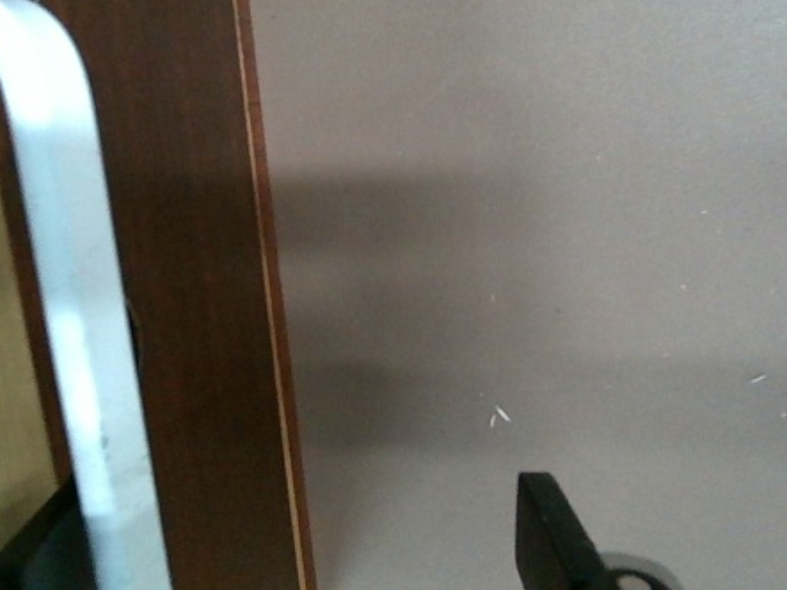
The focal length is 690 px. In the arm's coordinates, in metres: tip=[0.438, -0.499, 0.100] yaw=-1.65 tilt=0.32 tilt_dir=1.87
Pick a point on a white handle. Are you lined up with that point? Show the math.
White handle: pixel (29, 50)
Where the gripper would land: (412, 355)
Error right in the image ≈ -0.025 m
Error up in the image ≈ 0.104 m
Image right, in the arm's axes = (cos(yaw), sin(yaw)) = (cos(-1.65), sin(-1.65)) = (-0.079, -0.997)
Image up, in the arm's axes = (-sin(yaw), cos(yaw)) = (0.997, -0.079)
Move = error right · image right + error up · image up = -0.025 · (-0.079, -0.997) + 0.104 · (0.997, -0.079) = (0.106, 0.017) m
Target = tip + move = (0.438, -0.499) + (0.106, 0.017) = (0.544, -0.482) m
Distance to move = √(0.106² + 0.017²) = 0.107 m
Lined up (within 0.02 m)? 0.107 ≥ 0.02, so no
